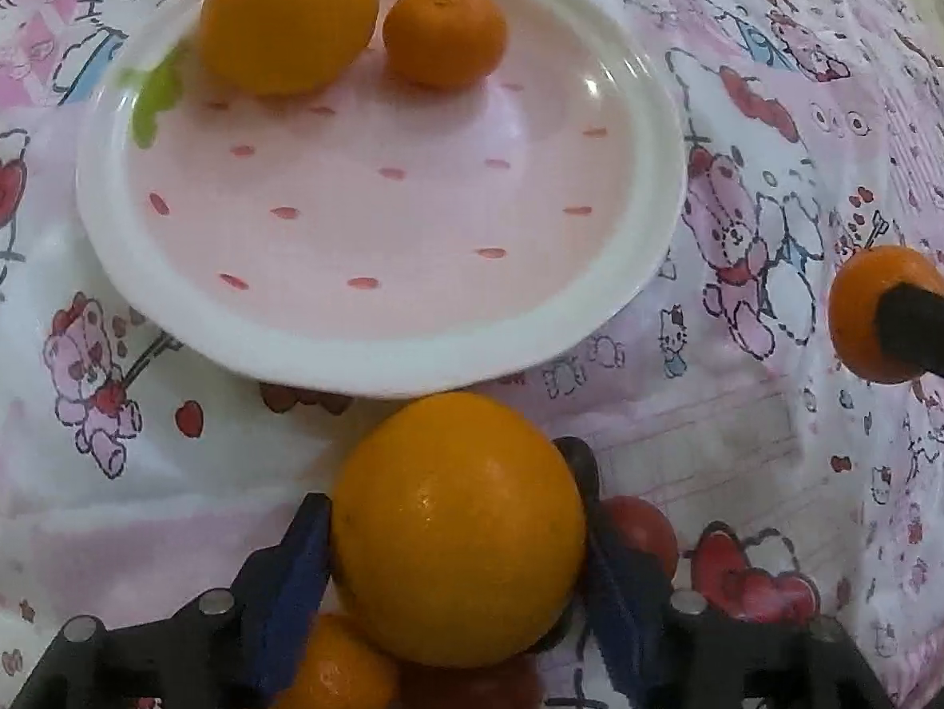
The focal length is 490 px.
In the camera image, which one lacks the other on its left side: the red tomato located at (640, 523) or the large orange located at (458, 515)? The large orange
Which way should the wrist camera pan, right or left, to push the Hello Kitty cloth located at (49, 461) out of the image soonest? Right
